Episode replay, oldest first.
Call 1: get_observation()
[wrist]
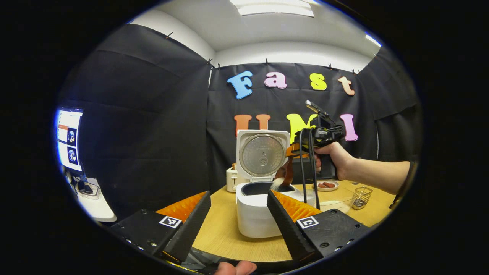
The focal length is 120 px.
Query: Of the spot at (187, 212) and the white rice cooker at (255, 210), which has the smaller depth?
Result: the spot at (187, 212)
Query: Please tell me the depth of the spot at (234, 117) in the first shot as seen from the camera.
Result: about 1.049 m
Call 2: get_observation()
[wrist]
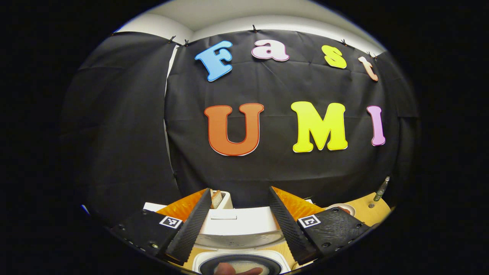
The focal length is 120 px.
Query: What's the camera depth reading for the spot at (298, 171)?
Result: about 0.566 m
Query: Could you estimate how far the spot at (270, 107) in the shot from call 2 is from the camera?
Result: about 0.564 m
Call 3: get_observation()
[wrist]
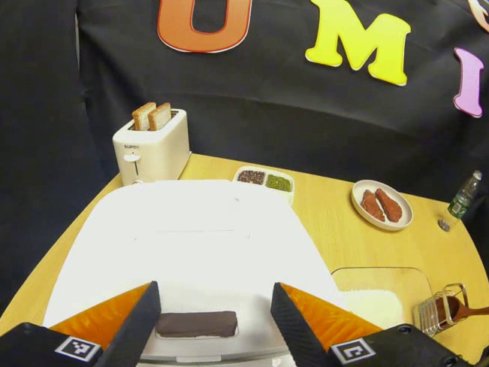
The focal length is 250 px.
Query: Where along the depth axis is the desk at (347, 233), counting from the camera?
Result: about 0.484 m
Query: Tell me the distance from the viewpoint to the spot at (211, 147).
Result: about 0.754 m
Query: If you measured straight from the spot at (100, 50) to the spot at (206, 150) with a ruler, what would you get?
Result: about 0.521 m
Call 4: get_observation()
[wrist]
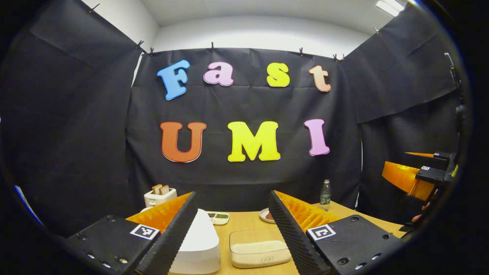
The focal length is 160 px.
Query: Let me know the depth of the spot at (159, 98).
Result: about 0.949 m
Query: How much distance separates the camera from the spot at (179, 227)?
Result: about 0.094 m
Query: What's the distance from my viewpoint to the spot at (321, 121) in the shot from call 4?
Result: about 1.023 m
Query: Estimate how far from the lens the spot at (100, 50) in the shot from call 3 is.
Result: about 0.535 m
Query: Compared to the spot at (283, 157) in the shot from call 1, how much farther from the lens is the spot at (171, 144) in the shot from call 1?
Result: about 0.237 m
